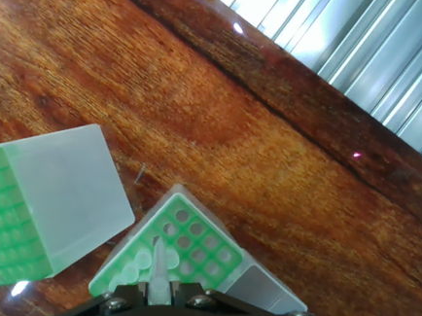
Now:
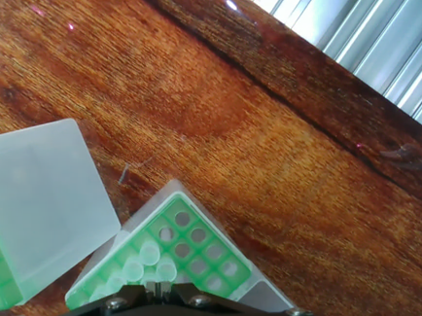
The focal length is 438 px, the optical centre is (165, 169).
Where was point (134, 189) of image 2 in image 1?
[147, 187]
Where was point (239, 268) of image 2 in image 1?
[233, 255]
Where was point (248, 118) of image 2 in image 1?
[249, 129]
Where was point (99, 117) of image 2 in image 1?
[119, 123]
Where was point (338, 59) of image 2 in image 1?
[331, 81]
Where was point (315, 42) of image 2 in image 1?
[311, 65]
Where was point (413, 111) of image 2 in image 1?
[397, 128]
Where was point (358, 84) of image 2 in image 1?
[347, 103]
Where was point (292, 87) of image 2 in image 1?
[289, 104]
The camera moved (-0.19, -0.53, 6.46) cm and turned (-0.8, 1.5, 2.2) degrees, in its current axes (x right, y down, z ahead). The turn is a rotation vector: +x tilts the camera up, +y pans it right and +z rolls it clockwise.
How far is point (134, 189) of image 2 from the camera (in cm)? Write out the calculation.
Match in image 1: (147, 187)
Lens distortion: small
Corrected for the turn = (147, 187) rotated by (0.8, -1.5, -2.2) degrees = (136, 182)
Disparity in y = 182 - 189 = -7 px, too small to triangulate
Estimated depth ≈ 46.3 cm
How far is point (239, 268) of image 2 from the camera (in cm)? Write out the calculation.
Match in image 1: (233, 255)
Lens distortion: small
Corrected for the turn = (233, 255) rotated by (0.8, -1.5, -2.2) degrees = (224, 246)
Disparity in y = 246 - 268 = -22 px
Pixels from centre = 246 - 169 = 77 px
Depth = (focal length × move down - pixels from centre × move ahead) / disparity = (438 × (-0.53) - 77 × 6.46) / (-22) = (-232.14 - 497.42) / (-22) = -729.56 / (-22) = 33.2 cm
